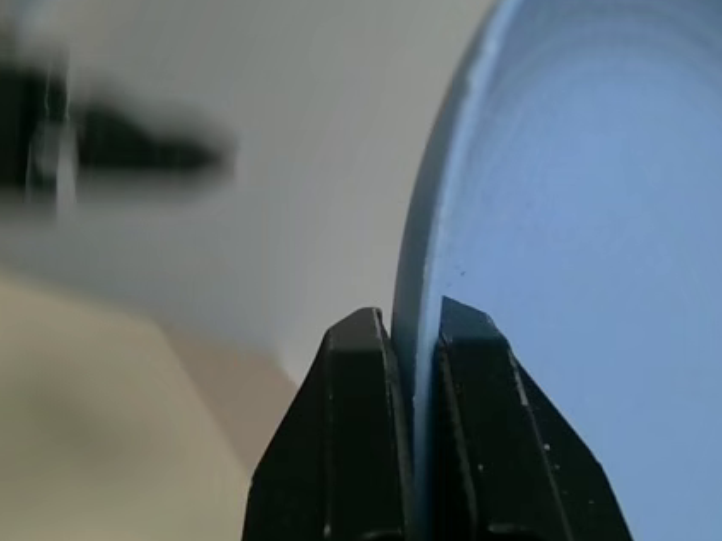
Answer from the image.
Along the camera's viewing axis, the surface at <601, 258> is 5.4 inches out.
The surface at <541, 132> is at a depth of 5.1 inches.
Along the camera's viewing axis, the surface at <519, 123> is 4.9 inches out.
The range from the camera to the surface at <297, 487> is 2.5 inches.
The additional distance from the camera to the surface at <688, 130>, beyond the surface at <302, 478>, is 3.6 inches.
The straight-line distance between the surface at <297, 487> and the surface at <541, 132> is 3.5 inches.
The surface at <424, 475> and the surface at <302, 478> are 0.6 inches apart.
